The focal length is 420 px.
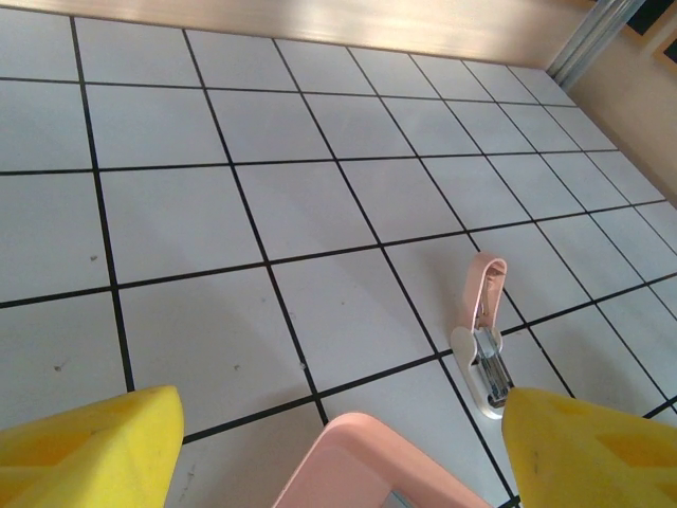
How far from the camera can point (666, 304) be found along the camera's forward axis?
1.438 ft

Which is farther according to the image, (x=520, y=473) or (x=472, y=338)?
(x=472, y=338)

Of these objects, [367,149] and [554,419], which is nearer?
[554,419]

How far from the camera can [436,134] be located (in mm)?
479

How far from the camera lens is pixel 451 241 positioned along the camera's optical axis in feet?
1.251

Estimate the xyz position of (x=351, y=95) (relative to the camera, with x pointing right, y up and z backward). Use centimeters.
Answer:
(1.7, 18.0, -46.7)

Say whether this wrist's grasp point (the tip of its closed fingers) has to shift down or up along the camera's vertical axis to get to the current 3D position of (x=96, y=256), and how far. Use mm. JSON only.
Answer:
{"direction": "up", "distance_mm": 34}

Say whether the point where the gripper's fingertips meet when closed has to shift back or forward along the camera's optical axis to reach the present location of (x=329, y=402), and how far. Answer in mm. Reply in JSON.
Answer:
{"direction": "forward", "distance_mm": 165}

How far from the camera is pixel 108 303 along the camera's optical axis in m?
0.249

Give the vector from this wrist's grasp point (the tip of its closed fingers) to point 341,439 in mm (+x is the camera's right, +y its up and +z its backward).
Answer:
(1, -69, -141)

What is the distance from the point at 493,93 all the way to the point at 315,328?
48.0cm

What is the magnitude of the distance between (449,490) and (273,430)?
100mm

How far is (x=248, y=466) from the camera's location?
0.224 m

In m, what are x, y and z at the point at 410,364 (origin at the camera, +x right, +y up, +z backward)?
(0.052, -0.076, -0.294)

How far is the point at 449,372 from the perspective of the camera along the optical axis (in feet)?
0.985

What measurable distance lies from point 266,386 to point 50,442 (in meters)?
0.187

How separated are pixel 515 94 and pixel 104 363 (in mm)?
629

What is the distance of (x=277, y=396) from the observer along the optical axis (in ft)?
0.822

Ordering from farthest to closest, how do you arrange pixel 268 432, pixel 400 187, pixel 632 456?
pixel 400 187 → pixel 268 432 → pixel 632 456

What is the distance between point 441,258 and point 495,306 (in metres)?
0.080

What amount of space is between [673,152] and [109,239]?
75.8cm

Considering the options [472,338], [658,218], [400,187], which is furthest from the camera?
[658,218]

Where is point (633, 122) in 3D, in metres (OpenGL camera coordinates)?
(0.476, 0.215, -0.664)

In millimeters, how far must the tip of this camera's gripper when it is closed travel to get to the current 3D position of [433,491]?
170

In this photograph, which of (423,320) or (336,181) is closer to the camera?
(423,320)

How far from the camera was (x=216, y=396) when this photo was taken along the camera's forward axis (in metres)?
0.239

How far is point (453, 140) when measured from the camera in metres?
0.484
